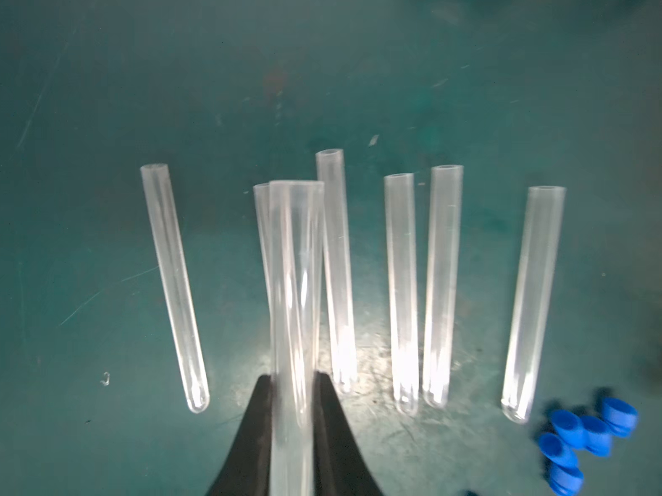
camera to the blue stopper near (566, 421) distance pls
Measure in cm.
~19.2 cm
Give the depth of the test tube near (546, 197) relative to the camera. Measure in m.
~0.187 m
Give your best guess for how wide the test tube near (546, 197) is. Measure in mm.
~24 mm
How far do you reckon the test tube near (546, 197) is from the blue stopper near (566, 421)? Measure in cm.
~14.4 cm
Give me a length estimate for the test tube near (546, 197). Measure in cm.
~15.3 cm
